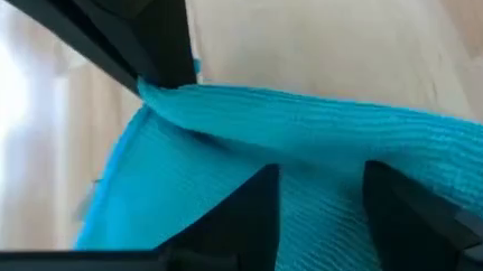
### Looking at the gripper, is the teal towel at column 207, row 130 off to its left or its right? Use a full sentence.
For alignment with the teal towel at column 207, row 130, the direction of travel is left.

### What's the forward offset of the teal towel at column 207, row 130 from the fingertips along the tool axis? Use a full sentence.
Depth-wise, along the approach, the teal towel at column 207, row 130 lies in front of the fingers by 0.9 cm.

